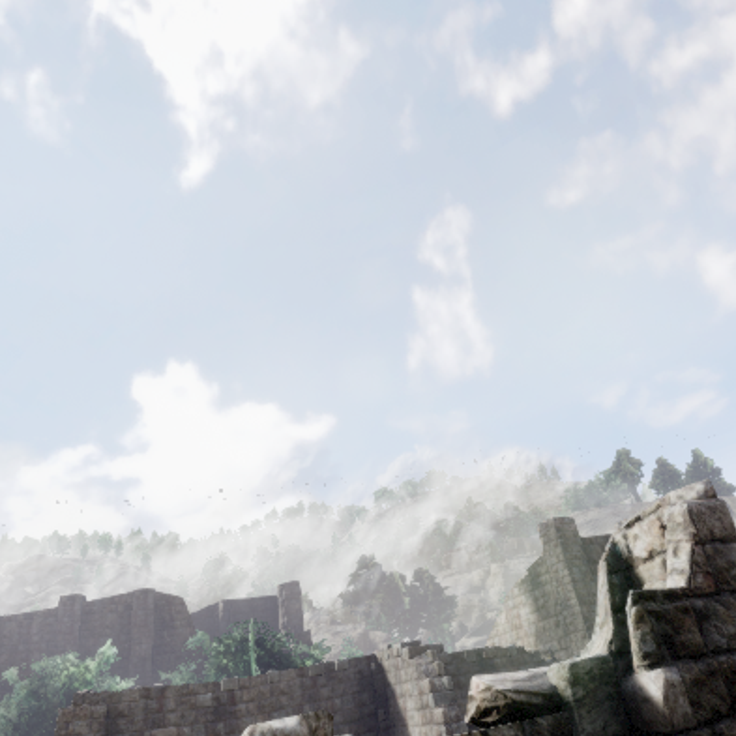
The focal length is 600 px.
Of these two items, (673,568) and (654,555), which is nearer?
(673,568)

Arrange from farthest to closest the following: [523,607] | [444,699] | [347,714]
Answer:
[523,607]
[347,714]
[444,699]

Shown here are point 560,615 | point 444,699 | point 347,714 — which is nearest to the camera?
point 444,699

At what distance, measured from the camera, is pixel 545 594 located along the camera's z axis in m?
28.5

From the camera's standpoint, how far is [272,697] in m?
20.8

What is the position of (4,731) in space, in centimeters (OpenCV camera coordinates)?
(-1557, 1586, 2757)

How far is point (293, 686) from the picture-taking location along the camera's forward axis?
69.5 ft

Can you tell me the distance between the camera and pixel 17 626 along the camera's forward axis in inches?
1542

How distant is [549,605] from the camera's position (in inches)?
1111

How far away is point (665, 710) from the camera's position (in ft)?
11.4

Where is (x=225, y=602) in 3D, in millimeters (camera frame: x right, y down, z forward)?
(-11218, 19154, 49935)

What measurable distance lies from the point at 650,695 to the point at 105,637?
43115 millimetres

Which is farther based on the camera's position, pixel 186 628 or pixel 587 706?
pixel 186 628

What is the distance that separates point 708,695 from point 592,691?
0.75 metres

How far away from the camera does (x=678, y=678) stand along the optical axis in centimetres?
362

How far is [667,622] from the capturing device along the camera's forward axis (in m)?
3.86

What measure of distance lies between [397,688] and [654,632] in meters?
19.3

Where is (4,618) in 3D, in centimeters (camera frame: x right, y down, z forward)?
(-2223, 1567, 3925)

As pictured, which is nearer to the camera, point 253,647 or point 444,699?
point 444,699

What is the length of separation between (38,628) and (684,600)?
44.3 m

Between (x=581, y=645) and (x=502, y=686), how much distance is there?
2584cm

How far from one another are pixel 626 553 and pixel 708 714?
1718 millimetres

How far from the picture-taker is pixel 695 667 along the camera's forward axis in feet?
12.3
